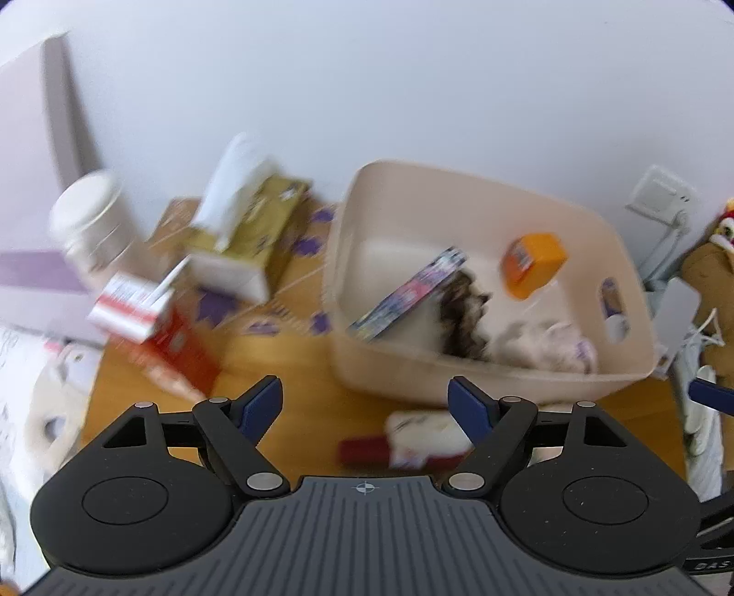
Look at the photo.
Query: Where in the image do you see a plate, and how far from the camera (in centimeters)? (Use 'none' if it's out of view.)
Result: none
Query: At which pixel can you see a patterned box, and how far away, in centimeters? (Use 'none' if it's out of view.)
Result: [411, 294], 32.7cm
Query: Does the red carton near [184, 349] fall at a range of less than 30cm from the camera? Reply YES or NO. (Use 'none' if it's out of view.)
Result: YES.
